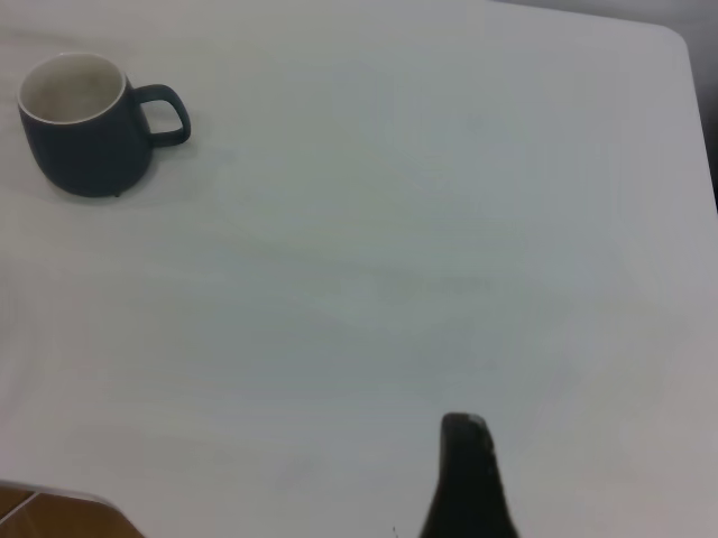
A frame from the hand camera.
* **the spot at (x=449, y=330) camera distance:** 51.3 centimetres
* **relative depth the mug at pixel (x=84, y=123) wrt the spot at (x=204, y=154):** -9.8 centimetres
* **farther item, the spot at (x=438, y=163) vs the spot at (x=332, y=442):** the spot at (x=438, y=163)
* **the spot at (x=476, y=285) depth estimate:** 53.5 centimetres
